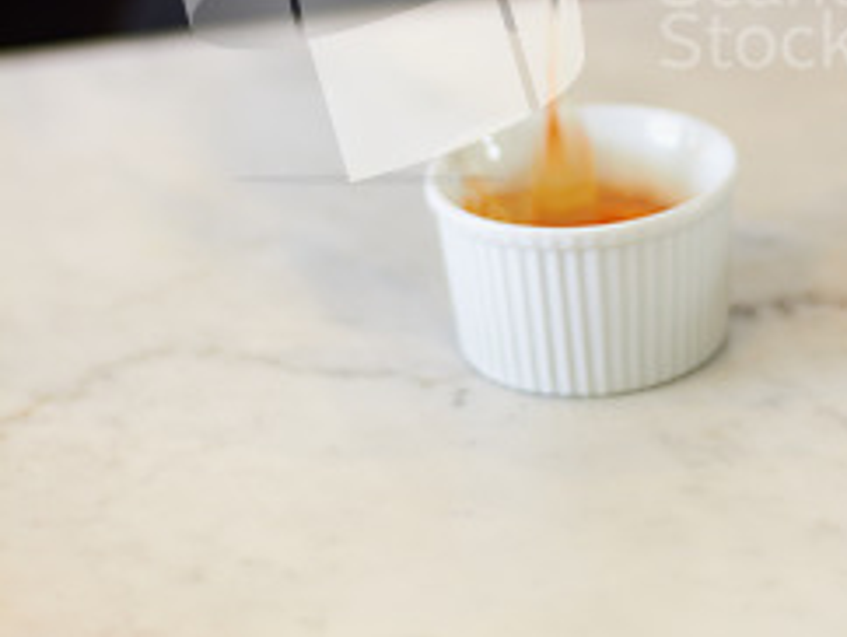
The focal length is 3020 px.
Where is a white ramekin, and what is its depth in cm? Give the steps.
Location: (593, 267)
Edge pixels: (456, 330), (733, 180)
Apparent span = sqrt((733 - 456)**2 + (330 - 180)**2) = 315 px
Actual span ~ 8.8 cm
Depth = focal length * actual span / apparent span = 3020 * 8.8 / 315 = 84.4 cm
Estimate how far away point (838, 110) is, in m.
1.022
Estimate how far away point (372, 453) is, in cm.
82.2
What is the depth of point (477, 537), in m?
0.780
